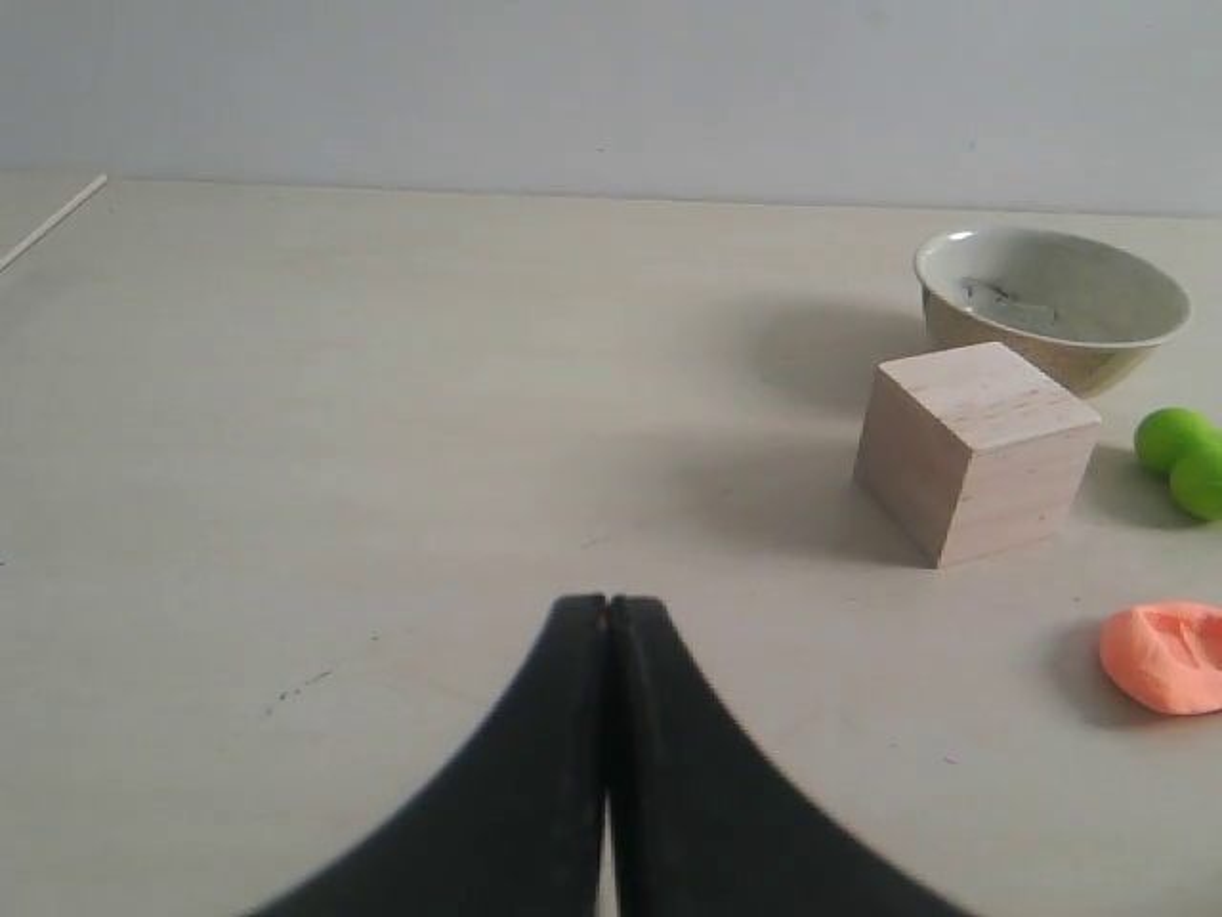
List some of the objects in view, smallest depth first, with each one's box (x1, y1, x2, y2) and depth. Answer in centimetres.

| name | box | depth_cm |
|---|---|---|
| orange plastic toy | [1100, 602, 1222, 714] | 31.9 |
| wooden block | [853, 342, 1100, 567] | 33.9 |
| green toy | [1134, 407, 1222, 522] | 40.9 |
| white bowl | [915, 225, 1191, 397] | 50.5 |

